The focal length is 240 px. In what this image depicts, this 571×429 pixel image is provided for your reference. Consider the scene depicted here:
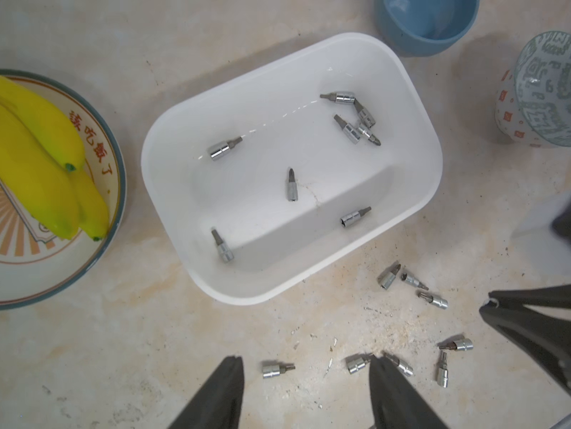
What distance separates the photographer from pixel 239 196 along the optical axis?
25.6cm

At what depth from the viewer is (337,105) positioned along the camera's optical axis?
10.89 inches

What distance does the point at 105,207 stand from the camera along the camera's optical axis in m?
0.230

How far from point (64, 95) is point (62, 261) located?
0.469ft

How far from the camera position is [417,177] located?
22.5 centimetres

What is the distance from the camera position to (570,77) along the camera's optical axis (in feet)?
0.851

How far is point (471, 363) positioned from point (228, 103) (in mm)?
369

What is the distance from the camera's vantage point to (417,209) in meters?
0.205

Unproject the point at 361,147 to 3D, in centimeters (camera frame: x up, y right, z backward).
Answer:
(7.2, 8.8, -27.3)

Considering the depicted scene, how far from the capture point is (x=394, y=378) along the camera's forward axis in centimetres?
6.9

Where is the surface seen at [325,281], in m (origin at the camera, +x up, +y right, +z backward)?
(-0.069, 0.045, -0.257)

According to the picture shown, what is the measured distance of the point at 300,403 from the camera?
0.798ft

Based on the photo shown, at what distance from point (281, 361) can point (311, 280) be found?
0.276 ft

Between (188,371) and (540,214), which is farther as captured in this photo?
(188,371)

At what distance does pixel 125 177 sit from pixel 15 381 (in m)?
0.202

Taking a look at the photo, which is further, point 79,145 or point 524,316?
point 79,145

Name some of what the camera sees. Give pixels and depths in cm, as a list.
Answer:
- grey patterned bowl [564,85]: 26.5 cm
- plate [97,148]: 24.2 cm
- storage box [163,163]: 21.7 cm

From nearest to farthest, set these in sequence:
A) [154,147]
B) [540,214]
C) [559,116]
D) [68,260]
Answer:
1. [540,214]
2. [154,147]
3. [68,260]
4. [559,116]
